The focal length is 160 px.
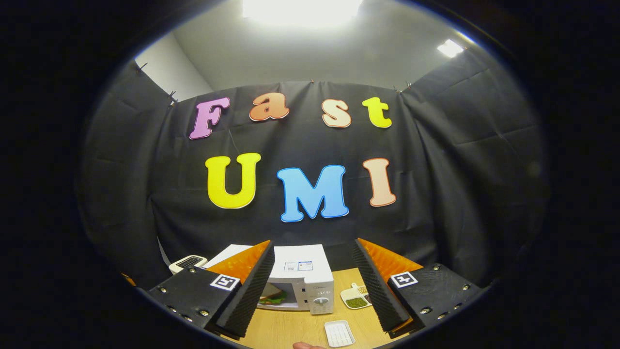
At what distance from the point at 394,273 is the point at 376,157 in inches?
32.49

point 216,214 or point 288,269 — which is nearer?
point 288,269

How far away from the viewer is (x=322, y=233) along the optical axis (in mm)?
728

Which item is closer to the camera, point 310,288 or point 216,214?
point 310,288

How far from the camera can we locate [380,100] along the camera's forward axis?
89.9 centimetres

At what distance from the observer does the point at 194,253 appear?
605mm

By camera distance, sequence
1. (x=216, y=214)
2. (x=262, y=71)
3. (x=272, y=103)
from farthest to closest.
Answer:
(x=262, y=71) > (x=272, y=103) > (x=216, y=214)

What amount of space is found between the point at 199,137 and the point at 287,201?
67.7cm

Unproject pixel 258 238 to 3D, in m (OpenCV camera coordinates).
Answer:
(-0.262, 0.343, 0.686)

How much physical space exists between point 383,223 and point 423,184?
36.8cm

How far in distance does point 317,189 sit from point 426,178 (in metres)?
0.689

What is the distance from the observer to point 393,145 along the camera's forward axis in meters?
0.836

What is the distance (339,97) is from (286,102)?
13.50 inches

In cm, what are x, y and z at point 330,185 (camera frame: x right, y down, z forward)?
(9.4, 4.6, 76.8)

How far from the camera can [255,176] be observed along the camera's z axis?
72.7cm

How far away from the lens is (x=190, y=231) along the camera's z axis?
62.7cm

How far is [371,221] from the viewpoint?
755 mm

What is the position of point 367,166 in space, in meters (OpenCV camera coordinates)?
(0.303, -0.072, 0.798)

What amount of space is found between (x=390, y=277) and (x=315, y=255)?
1.604 ft

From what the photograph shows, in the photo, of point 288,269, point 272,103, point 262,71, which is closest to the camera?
point 288,269

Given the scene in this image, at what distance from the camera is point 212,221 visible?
2.164 feet

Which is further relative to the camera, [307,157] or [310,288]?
[307,157]

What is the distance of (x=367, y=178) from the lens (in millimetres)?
793
